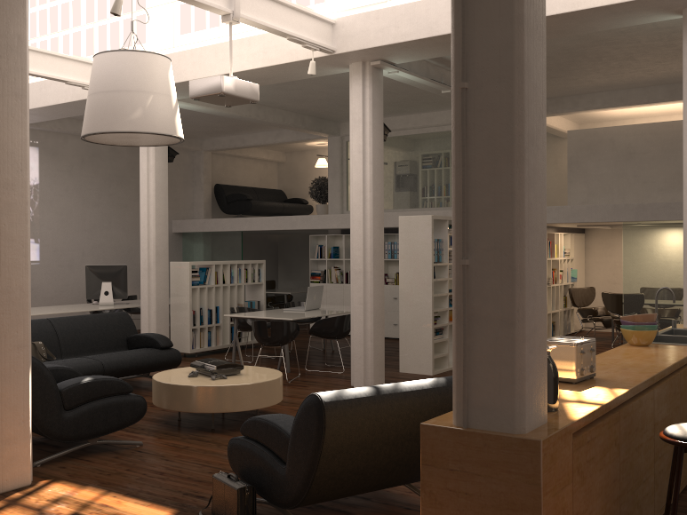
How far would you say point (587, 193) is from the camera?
17155 mm

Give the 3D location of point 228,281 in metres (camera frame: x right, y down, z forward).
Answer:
(-2.38, 0.49, 16.29)

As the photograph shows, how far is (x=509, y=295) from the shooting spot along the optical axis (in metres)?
4.15

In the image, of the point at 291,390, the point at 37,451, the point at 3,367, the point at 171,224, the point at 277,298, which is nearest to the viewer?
the point at 3,367

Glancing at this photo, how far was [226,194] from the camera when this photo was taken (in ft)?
75.3

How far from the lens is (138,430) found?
9.26 metres

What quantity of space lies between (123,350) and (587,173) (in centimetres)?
1045

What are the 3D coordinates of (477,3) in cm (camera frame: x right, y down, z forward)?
(71, -135, 422)

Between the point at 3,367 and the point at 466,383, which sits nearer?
the point at 466,383

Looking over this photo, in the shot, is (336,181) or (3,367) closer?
(3,367)

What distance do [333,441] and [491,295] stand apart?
188cm

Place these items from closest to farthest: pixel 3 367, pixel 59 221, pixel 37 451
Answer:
pixel 3 367 → pixel 37 451 → pixel 59 221

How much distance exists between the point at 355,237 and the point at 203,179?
1147cm

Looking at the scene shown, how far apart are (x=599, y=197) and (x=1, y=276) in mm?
13324

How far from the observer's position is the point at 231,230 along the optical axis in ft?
68.2

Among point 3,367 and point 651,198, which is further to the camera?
point 651,198

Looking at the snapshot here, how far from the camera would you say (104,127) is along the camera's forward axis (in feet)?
32.7

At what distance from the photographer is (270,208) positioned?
2311 centimetres

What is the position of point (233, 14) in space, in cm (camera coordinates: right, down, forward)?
(-135, -298, 959)

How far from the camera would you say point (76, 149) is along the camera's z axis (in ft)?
63.3

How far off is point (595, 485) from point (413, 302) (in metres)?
8.75

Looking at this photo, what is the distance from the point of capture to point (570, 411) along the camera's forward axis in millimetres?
4723

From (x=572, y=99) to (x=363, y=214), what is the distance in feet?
23.0
